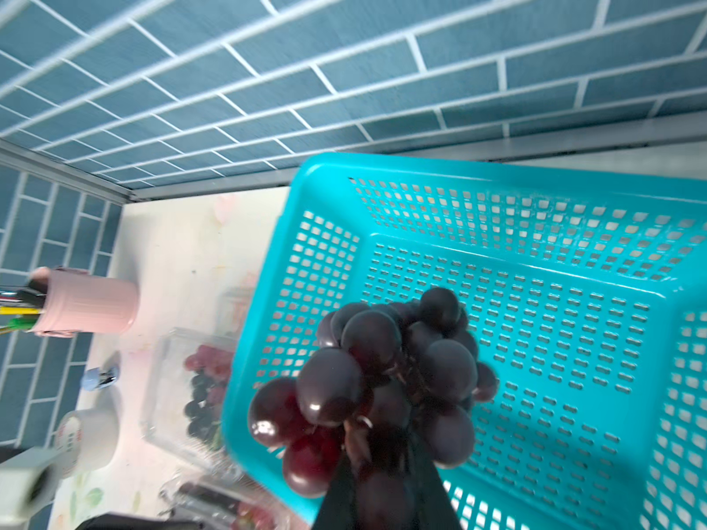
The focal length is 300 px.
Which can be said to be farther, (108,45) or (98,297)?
(98,297)

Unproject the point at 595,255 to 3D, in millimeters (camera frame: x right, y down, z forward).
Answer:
(195, -7, 225)

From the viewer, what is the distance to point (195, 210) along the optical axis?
0.539 meters

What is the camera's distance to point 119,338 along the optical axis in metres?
0.567

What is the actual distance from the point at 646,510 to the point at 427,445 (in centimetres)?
24.7

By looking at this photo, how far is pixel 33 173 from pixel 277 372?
63.4 cm

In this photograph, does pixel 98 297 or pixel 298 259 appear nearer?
pixel 298 259

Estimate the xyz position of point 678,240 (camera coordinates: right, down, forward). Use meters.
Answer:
(0.211, -0.015, 0.178)

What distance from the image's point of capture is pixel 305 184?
0.283 meters

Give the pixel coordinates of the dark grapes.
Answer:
(376, 381)

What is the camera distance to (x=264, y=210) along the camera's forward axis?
0.459 metres

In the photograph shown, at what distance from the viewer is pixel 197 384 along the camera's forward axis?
0.356m

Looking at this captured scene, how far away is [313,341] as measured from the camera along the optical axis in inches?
12.84

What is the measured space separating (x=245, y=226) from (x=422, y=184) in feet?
1.057

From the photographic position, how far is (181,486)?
0.330 meters

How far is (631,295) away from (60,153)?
835 millimetres

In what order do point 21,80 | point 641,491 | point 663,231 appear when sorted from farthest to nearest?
point 21,80
point 641,491
point 663,231

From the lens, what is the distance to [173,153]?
19.36 inches
